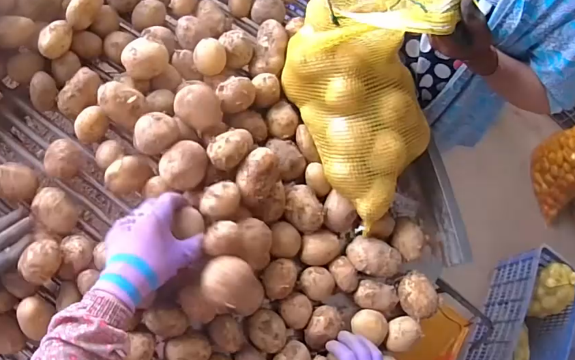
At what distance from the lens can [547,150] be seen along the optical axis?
1607 millimetres

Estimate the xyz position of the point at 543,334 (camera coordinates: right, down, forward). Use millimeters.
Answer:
(1087, 590, 1407)

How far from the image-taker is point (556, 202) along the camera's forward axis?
1.681 metres

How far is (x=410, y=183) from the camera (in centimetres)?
70.2

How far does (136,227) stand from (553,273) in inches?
62.00

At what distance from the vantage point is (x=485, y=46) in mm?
431

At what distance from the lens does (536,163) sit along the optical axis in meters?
1.683

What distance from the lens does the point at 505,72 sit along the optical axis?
49.8 cm

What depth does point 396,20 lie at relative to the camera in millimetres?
441

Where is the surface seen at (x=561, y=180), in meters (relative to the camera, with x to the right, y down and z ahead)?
(1.236, -0.009, 1.578)

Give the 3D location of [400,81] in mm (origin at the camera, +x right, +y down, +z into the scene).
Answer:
(167, -138, 583)

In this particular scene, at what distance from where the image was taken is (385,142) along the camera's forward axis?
0.571m

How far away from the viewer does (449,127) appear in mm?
726
